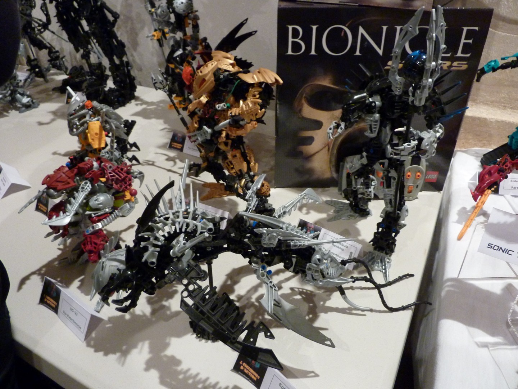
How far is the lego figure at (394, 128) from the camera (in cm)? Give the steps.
Opposite edges: (441, 6), (344, 217)
Real size: about 28.1 cm
Size in pixels = sqrt((441 - 344)^2 + (217 - 6)^2) = 232 px
Focal length: about 370 px
Depth = focal length * real size / size in pixels = 370 * 28.1 / 232 = 44.8 cm
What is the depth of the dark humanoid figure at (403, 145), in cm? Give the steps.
Opposite edges: (440, 7), (386, 281)
Real size: about 33.6 cm
Size in pixels = sqrt((440 - 386)^2 + (281 - 7)^2) = 279 px
Depth = focal length * real size / size in pixels = 370 * 33.6 / 279 = 44.6 cm
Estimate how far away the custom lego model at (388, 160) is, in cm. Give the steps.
Opposite edges: (440, 7), (386, 280)
Real size: about 33.5 cm
Size in pixels = sqrt((440 - 386)^2 + (280 - 7)^2) = 278 px
Depth = focal length * real size / size in pixels = 370 * 33.5 / 278 = 44.6 cm
